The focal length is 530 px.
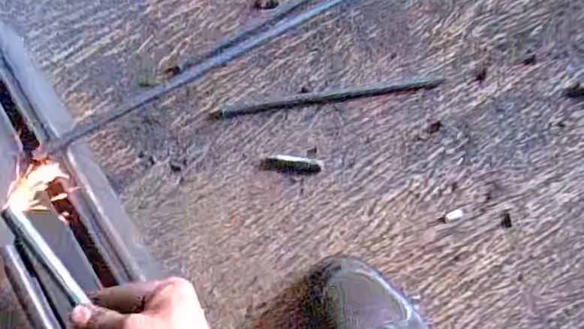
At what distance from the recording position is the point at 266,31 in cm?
67.2

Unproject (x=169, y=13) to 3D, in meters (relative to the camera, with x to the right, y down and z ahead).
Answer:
(-0.159, -0.196, 0.682)

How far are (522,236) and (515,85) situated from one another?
18.8 cm

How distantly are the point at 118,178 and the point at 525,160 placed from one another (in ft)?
1.582

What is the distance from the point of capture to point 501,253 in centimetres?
59.4

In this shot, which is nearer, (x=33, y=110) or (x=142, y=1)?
(x=33, y=110)

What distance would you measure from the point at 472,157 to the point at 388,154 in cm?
10.0

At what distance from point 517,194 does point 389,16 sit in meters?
0.272

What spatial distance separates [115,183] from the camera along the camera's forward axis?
61.5 cm

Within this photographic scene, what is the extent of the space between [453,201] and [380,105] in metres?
0.144

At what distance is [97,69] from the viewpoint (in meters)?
0.663

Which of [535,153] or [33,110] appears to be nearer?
[33,110]

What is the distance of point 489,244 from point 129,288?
403mm

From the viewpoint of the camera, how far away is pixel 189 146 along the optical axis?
2.067ft

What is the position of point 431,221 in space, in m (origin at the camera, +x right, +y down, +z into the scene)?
(0.161, 0.066, 0.606)

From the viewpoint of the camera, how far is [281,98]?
2.123ft

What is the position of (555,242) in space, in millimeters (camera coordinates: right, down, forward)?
(299, 88, 596)

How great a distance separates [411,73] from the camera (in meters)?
0.659

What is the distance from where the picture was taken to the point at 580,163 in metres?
0.623

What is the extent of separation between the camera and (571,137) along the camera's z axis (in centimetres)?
63.4

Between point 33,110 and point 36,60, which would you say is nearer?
point 33,110
